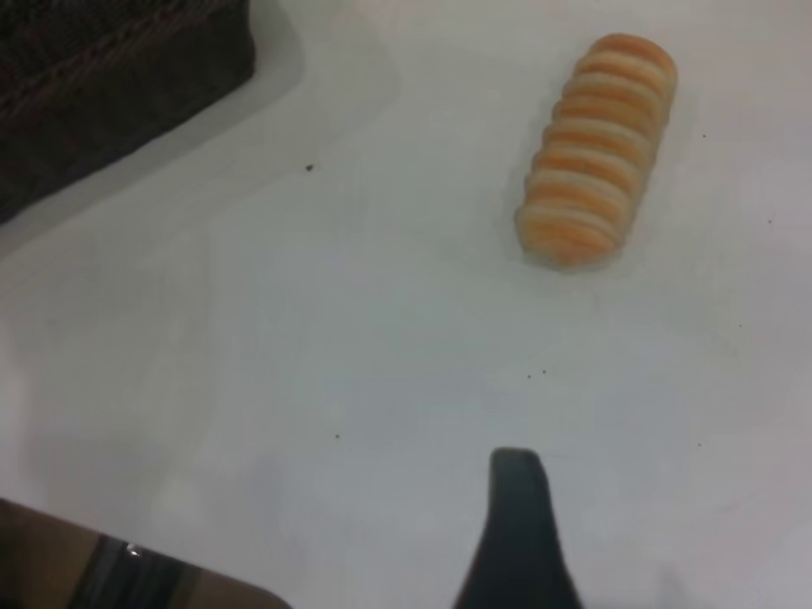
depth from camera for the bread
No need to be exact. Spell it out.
seventeen inches
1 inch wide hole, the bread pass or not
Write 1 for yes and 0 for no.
0
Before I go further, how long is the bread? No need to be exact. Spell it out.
six inches
